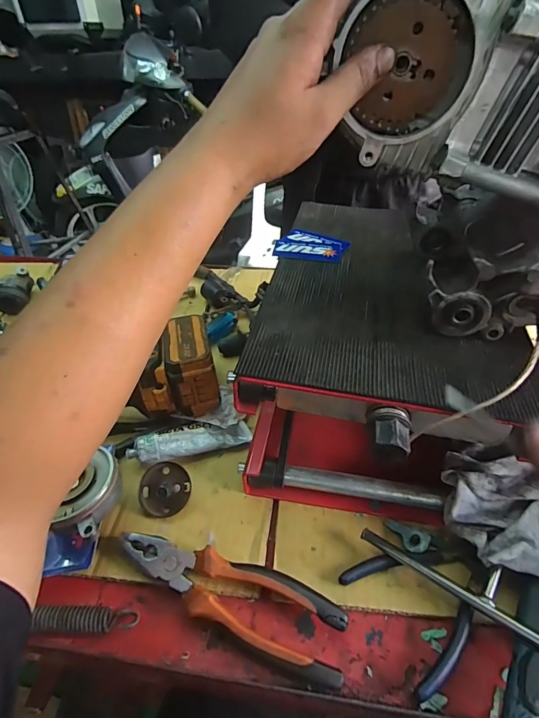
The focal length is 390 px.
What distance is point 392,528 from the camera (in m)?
0.352

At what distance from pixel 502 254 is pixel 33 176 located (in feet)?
8.815

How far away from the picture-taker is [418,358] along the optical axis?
11.88 inches

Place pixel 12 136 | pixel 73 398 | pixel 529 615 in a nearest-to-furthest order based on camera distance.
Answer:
pixel 73 398, pixel 529 615, pixel 12 136

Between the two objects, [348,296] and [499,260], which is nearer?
[499,260]

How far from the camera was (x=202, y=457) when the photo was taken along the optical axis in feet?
1.378

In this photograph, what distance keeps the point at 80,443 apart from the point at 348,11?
11.51 inches

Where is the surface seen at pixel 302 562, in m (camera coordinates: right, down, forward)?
(0.029, 0.177, 0.339)

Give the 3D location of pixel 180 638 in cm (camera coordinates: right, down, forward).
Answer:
(-6.8, 21.4, 30.0)

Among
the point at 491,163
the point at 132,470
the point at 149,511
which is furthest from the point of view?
the point at 132,470

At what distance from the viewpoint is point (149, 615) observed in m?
0.317

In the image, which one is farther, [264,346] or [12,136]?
[12,136]

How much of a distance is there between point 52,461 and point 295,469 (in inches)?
8.74

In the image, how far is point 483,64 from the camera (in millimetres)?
228

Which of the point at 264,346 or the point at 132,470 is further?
the point at 132,470

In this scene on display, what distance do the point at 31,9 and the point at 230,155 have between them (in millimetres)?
2379

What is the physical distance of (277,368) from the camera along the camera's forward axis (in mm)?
287

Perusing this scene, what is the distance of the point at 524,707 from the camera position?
0.248m

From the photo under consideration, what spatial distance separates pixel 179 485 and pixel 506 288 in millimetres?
332

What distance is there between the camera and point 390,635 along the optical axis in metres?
0.303

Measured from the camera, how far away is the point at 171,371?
1.337 feet

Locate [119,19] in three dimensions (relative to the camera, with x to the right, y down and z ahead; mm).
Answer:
(-751, -1705, 1961)

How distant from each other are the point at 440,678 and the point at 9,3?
285.9 cm
